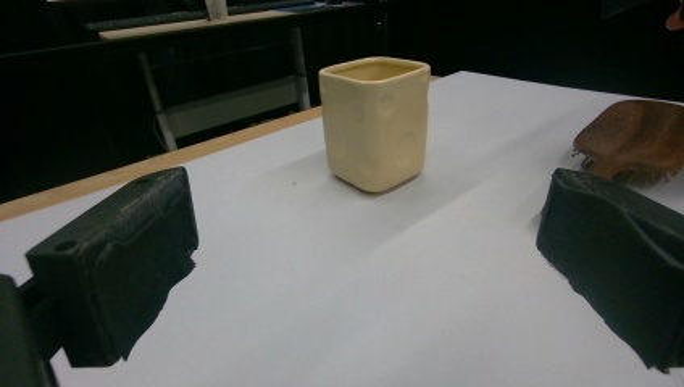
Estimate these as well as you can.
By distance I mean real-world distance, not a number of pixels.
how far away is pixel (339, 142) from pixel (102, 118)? roughly 1.46 m
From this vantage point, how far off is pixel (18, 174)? 1.47 m, roughly.
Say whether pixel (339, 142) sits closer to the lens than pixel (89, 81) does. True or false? True.
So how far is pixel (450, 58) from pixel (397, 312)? Best guess: 1.16 m.
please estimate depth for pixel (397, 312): Maybe 0.22 m.
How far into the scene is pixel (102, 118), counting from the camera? About 1.40 m.
